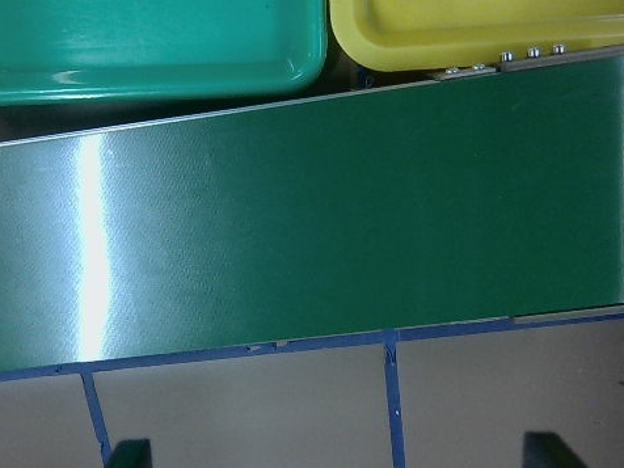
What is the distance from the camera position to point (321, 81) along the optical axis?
16.26 inches

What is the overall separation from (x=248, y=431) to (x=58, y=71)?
1.030 feet

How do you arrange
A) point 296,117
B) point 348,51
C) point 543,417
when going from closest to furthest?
point 296,117 → point 348,51 → point 543,417

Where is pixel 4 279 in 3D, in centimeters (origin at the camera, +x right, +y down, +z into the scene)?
(-19.8, 3.0, 38.6)

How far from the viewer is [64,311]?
39.2cm

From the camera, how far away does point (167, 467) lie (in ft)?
1.69

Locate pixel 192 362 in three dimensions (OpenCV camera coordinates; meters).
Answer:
(-0.095, 0.102, 0.482)

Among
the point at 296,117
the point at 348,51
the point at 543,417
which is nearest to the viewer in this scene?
the point at 296,117

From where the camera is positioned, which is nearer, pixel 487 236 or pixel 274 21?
pixel 487 236

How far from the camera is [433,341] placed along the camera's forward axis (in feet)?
1.55

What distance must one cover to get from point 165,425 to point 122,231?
8.04 inches

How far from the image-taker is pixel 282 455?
509 mm

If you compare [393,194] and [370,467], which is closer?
[393,194]

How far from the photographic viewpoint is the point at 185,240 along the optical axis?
0.38m

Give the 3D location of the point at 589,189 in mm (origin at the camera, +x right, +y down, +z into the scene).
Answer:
(162, -26, 363)

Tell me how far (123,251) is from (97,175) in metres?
0.05

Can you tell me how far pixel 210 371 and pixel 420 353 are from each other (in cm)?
16.6

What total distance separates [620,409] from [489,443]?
0.345 feet

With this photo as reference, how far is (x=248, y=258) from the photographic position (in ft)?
1.24

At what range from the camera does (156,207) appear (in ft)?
1.21

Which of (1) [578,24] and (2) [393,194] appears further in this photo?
(1) [578,24]

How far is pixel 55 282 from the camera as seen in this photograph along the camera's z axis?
1.265 feet

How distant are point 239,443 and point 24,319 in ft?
0.68
